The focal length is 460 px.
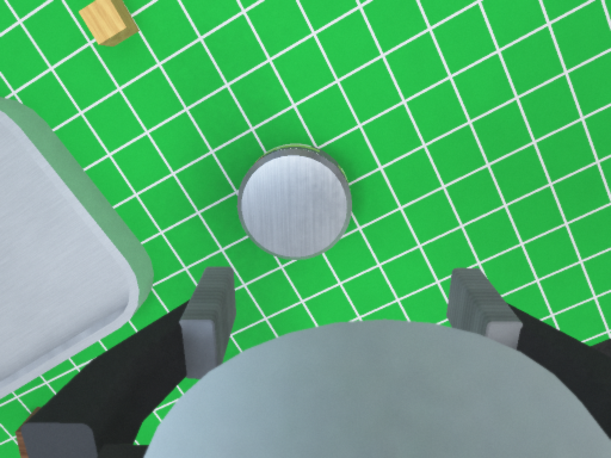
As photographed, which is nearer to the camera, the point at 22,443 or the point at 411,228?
the point at 411,228

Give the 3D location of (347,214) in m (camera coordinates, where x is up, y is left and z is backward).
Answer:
(0.011, -0.031, -0.334)

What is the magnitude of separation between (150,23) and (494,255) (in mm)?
320

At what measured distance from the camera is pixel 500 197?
36.0cm

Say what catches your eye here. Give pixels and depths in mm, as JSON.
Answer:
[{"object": "block", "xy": [109, 22], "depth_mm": 309}, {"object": "can", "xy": [295, 202], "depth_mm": 332}]

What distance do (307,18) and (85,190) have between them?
0.693 feet

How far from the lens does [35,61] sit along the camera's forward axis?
0.34 metres

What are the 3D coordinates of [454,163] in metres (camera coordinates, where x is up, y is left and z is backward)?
(0.050, -0.115, -0.353)

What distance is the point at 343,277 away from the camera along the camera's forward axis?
0.39 meters

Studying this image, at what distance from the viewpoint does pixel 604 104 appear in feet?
1.10

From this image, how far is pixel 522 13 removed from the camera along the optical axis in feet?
1.04

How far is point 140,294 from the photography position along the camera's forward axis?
366 mm

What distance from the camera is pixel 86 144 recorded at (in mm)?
360

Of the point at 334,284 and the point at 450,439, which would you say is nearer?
the point at 450,439

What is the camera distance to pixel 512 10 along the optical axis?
1.043 feet

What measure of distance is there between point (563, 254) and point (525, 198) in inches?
2.37

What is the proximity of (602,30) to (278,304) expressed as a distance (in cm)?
31.8

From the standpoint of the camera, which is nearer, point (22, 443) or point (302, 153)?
point (302, 153)
